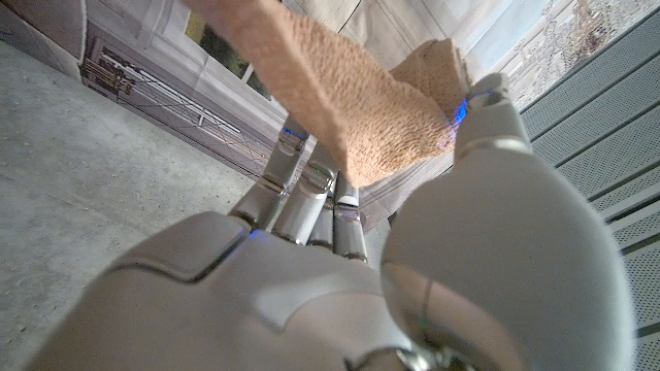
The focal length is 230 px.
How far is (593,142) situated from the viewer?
39.67 inches

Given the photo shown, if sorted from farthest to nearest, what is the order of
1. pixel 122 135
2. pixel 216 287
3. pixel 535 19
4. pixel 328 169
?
pixel 122 135
pixel 535 19
pixel 328 169
pixel 216 287

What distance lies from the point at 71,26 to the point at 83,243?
35.2 cm

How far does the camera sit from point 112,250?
0.424 metres

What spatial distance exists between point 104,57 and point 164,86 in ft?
0.315

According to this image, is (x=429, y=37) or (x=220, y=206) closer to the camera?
(x=429, y=37)

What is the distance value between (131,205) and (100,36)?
11.69 inches

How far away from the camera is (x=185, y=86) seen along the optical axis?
1.616 ft

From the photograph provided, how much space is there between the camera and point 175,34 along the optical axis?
0.443 meters

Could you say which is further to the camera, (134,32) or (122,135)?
(122,135)

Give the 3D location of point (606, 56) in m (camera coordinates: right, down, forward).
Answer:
(1.335, -0.623, 1.126)

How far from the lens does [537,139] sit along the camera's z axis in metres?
1.182

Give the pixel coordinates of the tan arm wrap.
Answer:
[351,114]

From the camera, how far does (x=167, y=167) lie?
0.602 meters

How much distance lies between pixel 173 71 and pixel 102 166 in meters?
0.242

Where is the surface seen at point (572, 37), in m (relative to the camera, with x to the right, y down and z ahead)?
(0.466, -0.282, 0.449)

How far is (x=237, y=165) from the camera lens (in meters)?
0.613

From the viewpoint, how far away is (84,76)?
452mm
